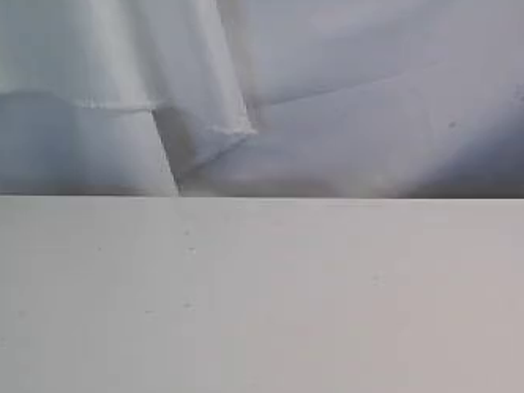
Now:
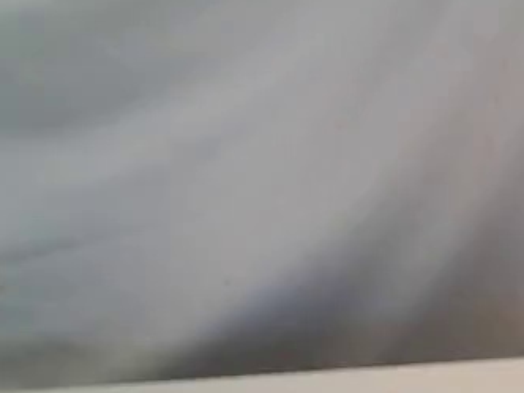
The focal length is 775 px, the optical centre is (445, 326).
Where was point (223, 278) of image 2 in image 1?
[449, 124]
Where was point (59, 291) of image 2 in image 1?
[314, 130]
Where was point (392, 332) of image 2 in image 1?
out of view
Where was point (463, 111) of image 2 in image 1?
out of view
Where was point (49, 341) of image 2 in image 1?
[302, 176]
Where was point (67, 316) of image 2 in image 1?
[318, 153]
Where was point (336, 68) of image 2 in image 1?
out of view
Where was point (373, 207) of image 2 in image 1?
out of view
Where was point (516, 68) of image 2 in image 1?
out of view
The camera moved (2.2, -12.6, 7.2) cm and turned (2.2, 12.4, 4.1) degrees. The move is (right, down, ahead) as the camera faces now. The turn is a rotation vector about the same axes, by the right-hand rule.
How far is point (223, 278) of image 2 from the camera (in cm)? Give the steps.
In image 1: (449, 124)
Lens distortion: small
With the camera's turn undone = (449, 124) rotated by (-2.2, -12.4, -4.1) degrees = (266, 157)
Disparity in y = 157 − 278 = -121 px
Pixels from centre = 157 − 326 = -169 px
Depth = (focal length × move down − pixels from centre × move ahead) ÷ disparity = (775 × (-12.6) − (-169) × 7.2) ÷ (-121) = (-9765 − (-1216.8)) ÷ (-121) = -8548.2 ÷ (-121) = 70.6 cm
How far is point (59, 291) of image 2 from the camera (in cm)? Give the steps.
In image 1: (314, 130)
Lens distortion: small
With the camera's turn undone = (314, 130) rotated by (-2.2, -12.4, -4.1) degrees = (120, 166)
Disparity in y = 166 − 291 = -125 px
Pixels from centre = 166 − 326 = -160 px
Depth = (focal length × move down − pixels from centre × move ahead) ÷ disparity = (775 × (-12.6) − (-160) × 7.2) ÷ (-125) = (-9765 − (-1152)) ÷ (-125) = -8613 ÷ (-125) = 68.9 cm
